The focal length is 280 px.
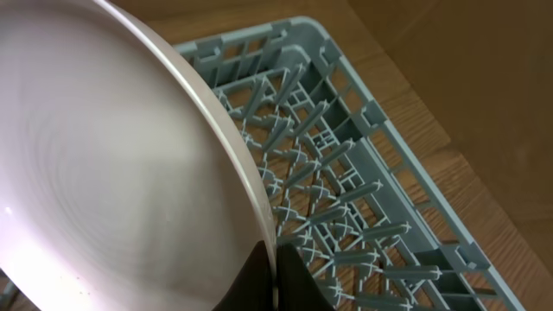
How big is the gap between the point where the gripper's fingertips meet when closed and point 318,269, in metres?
0.26

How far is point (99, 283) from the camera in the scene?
128mm

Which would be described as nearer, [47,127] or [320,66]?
[47,127]

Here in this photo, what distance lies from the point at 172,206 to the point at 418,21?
54.3cm

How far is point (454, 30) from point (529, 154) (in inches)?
8.81

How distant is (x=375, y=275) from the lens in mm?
347

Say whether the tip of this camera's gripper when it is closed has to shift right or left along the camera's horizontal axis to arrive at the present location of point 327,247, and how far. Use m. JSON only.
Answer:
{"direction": "right", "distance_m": 0.063}

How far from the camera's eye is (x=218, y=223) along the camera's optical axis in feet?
0.32

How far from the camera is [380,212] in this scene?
0.38 metres

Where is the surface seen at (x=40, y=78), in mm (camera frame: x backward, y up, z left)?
(-93, 26, 78)

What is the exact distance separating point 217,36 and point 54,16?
0.23 metres

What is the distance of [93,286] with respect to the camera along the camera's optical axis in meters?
0.13

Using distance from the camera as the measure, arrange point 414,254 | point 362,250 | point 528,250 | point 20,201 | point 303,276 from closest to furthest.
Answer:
1. point 303,276
2. point 20,201
3. point 362,250
4. point 414,254
5. point 528,250

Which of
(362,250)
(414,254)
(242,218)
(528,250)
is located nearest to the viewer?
(242,218)

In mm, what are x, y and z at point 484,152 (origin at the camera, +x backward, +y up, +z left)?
(-472, 3, -357)

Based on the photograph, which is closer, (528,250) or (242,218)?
(242,218)

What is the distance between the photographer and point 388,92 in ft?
1.63

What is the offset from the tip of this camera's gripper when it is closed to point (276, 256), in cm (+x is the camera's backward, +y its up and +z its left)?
(1.0, 0.4, -0.1)

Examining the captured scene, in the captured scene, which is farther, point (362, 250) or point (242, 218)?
point (362, 250)

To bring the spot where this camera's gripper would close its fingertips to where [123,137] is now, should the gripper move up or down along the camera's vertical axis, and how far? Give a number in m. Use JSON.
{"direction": "up", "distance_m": 0.041}

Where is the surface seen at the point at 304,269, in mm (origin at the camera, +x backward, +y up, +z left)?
(-72, -30, -8)

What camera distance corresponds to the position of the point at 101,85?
88mm

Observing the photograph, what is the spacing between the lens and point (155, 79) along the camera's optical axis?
82 mm

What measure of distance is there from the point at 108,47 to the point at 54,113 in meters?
0.04

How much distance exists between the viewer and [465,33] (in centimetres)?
43.8

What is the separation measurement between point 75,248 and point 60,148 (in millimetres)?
48

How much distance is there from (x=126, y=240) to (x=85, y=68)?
68 millimetres
